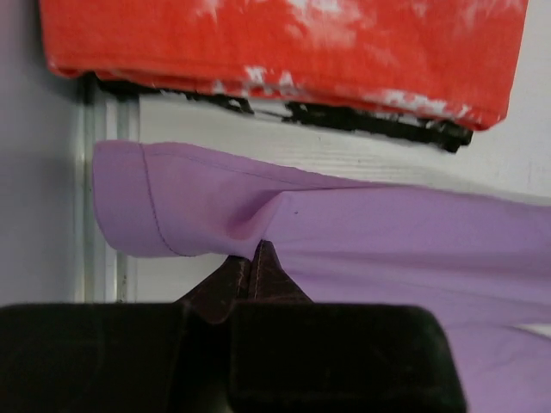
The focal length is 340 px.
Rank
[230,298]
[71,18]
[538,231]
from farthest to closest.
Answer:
[538,231] → [71,18] → [230,298]

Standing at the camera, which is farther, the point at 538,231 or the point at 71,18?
the point at 538,231

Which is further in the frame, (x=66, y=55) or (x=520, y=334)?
(x=520, y=334)

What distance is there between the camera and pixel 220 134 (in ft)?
0.926

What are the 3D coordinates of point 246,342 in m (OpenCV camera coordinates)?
(-0.002, 0.013, 0.033)

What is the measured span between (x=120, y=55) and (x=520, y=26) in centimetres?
27.3

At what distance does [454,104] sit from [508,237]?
0.413 ft

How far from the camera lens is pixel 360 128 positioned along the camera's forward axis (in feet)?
0.921

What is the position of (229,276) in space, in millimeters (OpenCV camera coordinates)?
(-12, 20, 99)

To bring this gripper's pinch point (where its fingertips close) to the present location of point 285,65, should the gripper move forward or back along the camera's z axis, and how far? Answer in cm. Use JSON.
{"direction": "forward", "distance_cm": 6.6}

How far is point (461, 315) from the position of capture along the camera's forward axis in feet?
1.016

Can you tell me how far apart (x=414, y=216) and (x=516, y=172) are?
0.158m

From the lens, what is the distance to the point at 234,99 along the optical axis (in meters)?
0.254

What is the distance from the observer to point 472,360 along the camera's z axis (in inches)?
12.90

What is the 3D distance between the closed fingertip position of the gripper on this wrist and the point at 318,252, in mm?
86

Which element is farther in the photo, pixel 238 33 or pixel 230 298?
pixel 238 33

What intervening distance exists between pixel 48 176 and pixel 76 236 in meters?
0.062

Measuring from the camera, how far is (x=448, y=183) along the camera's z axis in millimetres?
313

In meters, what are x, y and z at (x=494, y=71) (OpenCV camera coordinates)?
(0.162, -0.099, 0.240)

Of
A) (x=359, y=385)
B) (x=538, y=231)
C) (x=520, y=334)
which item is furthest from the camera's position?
(x=520, y=334)

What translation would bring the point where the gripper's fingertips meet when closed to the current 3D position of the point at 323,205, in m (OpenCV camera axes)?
(0.039, -0.020, 0.062)

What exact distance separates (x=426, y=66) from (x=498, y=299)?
0.719ft

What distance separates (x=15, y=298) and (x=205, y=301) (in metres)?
0.200

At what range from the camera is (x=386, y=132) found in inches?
11.19

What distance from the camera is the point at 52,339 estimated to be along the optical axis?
33mm

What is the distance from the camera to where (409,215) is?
0.241 m

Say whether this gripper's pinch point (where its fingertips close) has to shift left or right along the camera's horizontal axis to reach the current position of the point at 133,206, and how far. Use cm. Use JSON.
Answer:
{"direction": "left", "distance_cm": 5.8}
